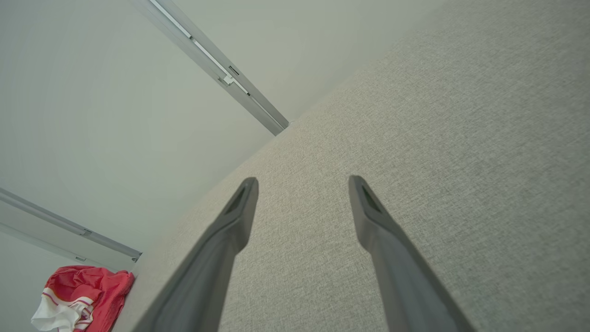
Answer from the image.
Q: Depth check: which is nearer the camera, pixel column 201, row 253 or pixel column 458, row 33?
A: Pixel column 201, row 253.
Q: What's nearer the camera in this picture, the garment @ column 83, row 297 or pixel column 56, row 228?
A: The garment @ column 83, row 297.
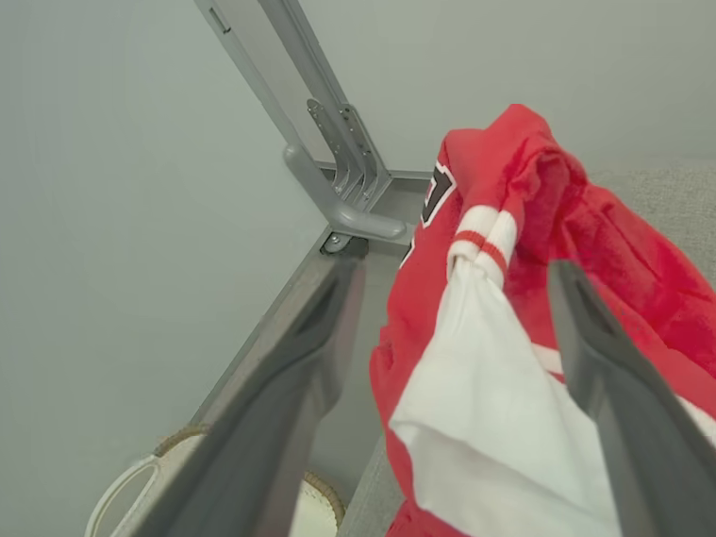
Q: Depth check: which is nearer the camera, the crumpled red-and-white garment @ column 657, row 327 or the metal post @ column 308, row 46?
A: The crumpled red-and-white garment.
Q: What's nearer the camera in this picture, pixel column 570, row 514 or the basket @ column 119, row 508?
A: Pixel column 570, row 514.
